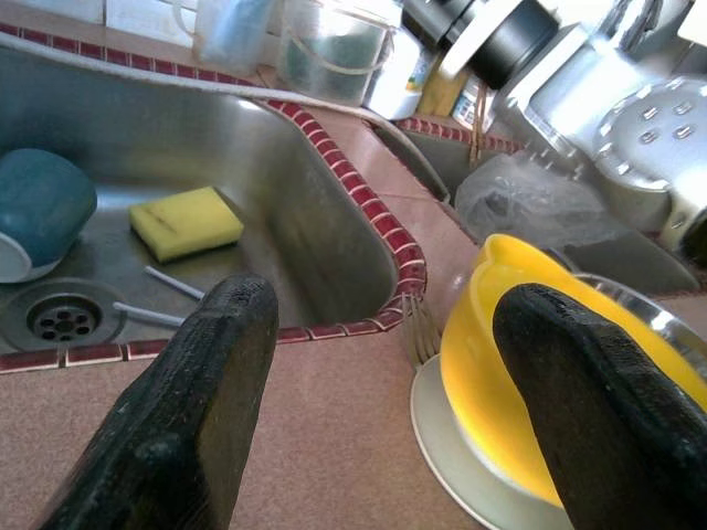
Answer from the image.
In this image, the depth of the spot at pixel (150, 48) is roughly 17 in.
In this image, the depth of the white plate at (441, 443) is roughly 7 in.
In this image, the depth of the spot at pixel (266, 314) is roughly 4 in.
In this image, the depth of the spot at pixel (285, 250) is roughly 18 in.
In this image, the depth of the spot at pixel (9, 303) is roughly 13 in.
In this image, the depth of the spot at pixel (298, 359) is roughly 8 in.
